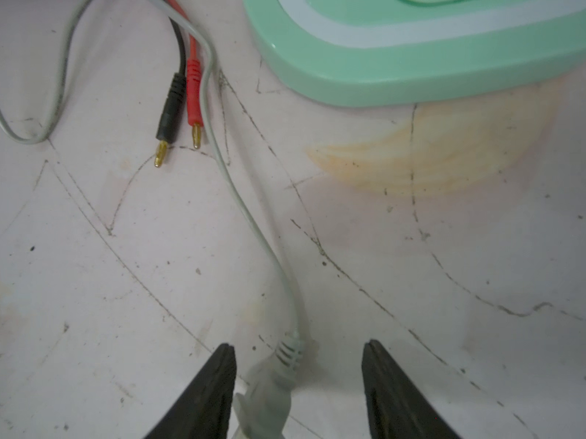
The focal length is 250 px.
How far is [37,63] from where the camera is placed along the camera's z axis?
14.5 centimetres

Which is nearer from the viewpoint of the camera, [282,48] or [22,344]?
[282,48]

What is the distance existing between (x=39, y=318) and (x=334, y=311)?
0.506 ft

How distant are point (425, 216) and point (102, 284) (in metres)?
0.167

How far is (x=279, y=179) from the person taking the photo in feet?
0.411

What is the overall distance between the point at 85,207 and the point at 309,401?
0.149 m

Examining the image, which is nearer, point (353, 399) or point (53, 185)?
point (353, 399)

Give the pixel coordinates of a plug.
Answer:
(268, 395)

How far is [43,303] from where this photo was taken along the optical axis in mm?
133

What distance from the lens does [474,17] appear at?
0.328 feet

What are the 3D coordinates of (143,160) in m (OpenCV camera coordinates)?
(-0.081, -0.030, 0.134)

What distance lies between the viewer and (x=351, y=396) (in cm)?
11.4

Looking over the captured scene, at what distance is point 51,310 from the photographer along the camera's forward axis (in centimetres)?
13.2

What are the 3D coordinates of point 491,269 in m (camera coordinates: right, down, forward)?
(0.091, 0.021, 0.112)

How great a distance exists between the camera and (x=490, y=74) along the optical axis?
0.104m

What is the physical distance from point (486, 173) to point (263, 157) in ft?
0.357

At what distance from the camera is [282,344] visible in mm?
116
